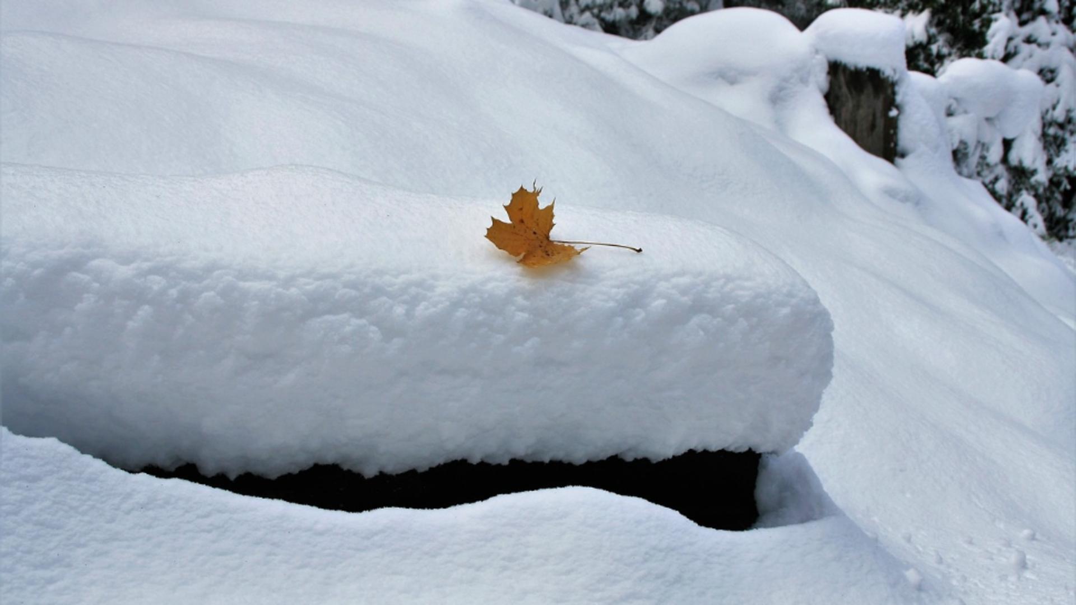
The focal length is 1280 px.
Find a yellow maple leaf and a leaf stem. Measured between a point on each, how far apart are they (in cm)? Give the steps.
Yellow maple leaf: at (529, 232), depth ≈ 131.4 cm
Leaf stem: at (596, 243), depth ≈ 135.2 cm
Offset in the image plane ≈ 7.1 cm
Depth offset = 135.2 - 131.4 = 3.8 cm
Distance = √(offset in the image plane² + depth offset²) = √(7.1² + 3.8²) = 8.1 cm
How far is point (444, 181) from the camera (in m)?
1.932
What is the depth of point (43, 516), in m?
1.177
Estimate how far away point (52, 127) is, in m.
1.739
